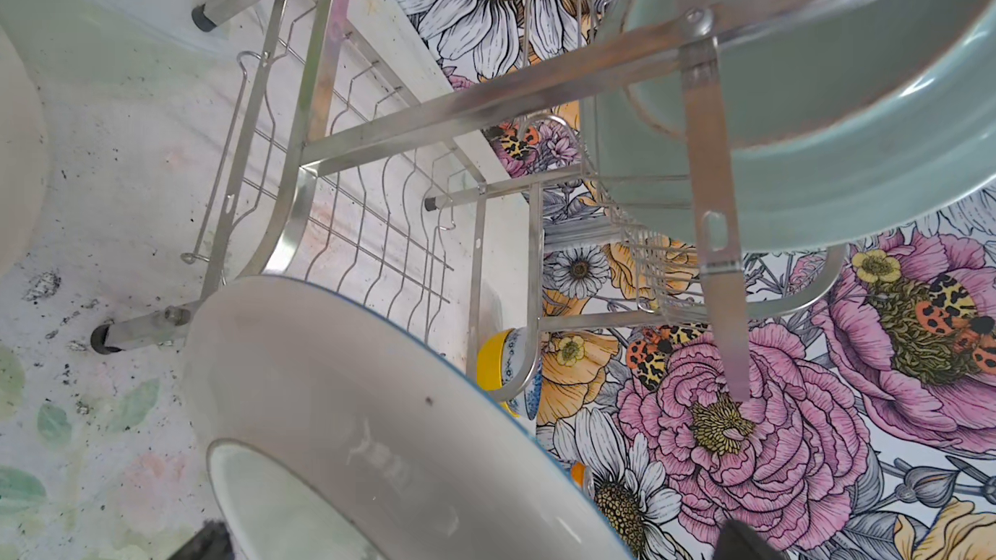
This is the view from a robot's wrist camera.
Increasing the gripper's distance from the dish rack seen at (352, 160) requires a lateral move to the right.
best vertical move in the frame to get closer to the dish rack seen at (352, 160): up
